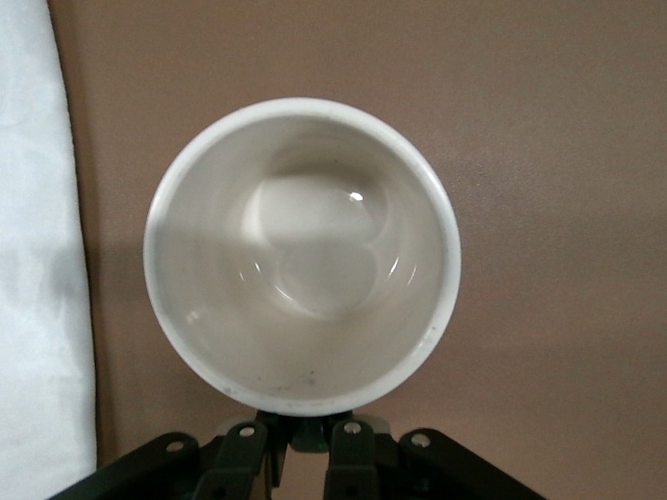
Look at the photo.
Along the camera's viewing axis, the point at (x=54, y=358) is 20.9 centimetres out.
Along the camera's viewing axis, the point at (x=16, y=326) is 20.7 centimetres out.
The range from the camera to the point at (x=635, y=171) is 20.3 centimetres.
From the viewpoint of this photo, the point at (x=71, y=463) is 21.1 centimetres away.
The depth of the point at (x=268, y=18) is 20.1 centimetres.
